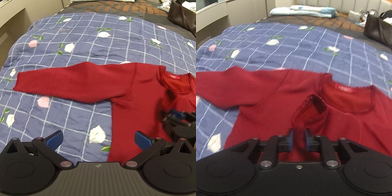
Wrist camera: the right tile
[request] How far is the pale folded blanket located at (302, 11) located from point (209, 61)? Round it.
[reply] The distance is about 38 in.
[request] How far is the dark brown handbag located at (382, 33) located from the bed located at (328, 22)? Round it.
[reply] The distance is about 18 in.
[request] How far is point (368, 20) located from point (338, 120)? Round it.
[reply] The distance is about 34 in.
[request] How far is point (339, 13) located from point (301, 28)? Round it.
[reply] The distance is about 41 in.
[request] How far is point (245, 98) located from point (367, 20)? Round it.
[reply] The distance is about 37 in.
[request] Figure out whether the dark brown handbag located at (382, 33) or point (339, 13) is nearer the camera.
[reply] The dark brown handbag located at (382, 33).
